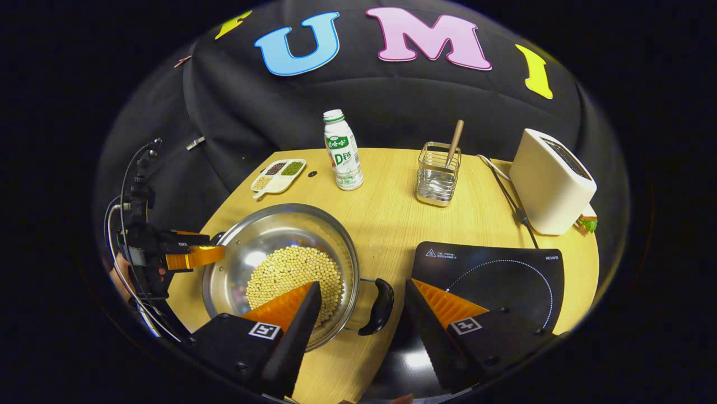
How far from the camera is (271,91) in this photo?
47.8 cm

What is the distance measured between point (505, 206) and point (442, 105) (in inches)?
16.44

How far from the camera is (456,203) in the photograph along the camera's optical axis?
352 millimetres

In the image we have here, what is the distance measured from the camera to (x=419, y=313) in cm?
9.7

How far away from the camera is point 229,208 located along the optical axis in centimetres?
45.6

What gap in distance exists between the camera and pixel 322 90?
1.646 ft

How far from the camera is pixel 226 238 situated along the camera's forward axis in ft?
0.825

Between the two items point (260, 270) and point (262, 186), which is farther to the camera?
point (262, 186)

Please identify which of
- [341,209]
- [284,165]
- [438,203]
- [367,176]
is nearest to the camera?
[438,203]

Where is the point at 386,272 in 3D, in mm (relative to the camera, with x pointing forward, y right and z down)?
(272, 43, 122)

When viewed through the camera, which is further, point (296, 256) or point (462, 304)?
point (296, 256)

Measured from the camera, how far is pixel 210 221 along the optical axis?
42.8cm

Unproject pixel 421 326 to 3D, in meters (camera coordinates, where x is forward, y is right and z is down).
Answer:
(0.084, 0.039, 0.085)

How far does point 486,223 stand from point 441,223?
0.101 metres

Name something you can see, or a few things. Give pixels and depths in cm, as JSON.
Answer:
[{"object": "black cloth wall", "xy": [392, 106], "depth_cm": 52.0}]

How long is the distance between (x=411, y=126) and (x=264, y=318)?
2.207 ft

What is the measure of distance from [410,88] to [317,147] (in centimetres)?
44.5

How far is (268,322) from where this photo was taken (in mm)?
76
